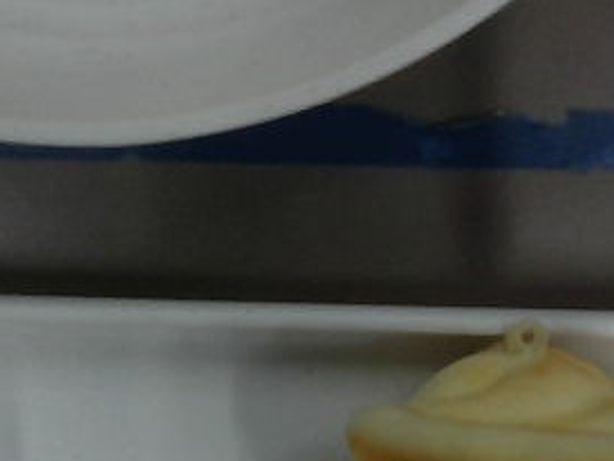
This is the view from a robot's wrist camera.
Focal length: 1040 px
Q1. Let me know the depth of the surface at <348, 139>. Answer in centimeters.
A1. 17.1 cm.

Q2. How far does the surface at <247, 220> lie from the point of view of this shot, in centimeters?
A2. 17.5 cm.

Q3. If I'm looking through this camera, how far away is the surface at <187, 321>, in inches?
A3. 6.7 in.

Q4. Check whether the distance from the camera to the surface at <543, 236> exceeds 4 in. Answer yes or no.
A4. Yes.

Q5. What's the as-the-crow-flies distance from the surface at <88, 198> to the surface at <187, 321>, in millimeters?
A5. 27 mm.

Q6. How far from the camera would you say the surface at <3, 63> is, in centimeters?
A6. 15.7 cm.

